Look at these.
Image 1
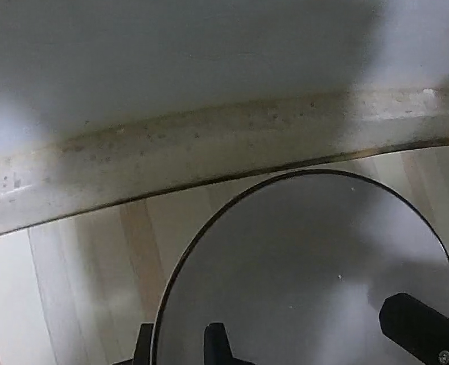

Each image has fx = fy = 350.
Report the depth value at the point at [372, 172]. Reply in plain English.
20.1 cm from the camera.

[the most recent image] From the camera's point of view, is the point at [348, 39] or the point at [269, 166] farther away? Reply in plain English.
It would be the point at [269, 166].

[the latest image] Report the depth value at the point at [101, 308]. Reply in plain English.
The point at [101, 308] sits about 14.8 cm away.

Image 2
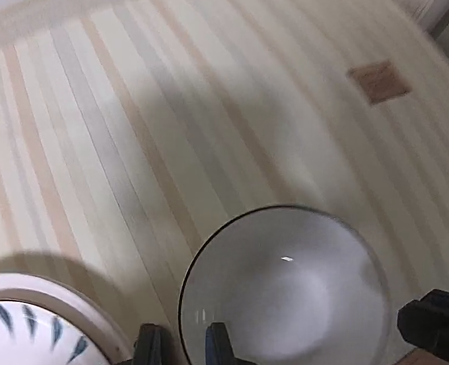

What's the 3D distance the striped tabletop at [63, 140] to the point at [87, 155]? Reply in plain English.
They're about 2.9 cm apart.

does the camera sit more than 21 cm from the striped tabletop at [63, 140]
yes

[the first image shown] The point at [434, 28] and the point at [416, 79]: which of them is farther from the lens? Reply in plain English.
The point at [416, 79] lies farther out.

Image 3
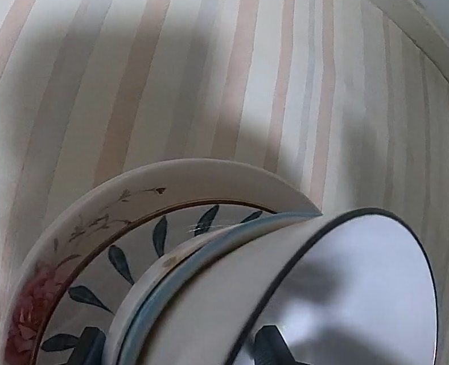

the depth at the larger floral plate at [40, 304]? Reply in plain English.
Roughly 11.2 cm.

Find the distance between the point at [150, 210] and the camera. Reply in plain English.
It's 13.6 cm away.

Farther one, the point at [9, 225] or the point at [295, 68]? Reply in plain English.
Looks like the point at [295, 68].

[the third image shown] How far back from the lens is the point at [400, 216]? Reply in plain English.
Approximately 29.9 cm.

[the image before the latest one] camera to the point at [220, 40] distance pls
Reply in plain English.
The point at [220, 40] sits about 34.7 cm away.

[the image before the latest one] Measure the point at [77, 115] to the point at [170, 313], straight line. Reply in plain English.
roughly 19.4 cm

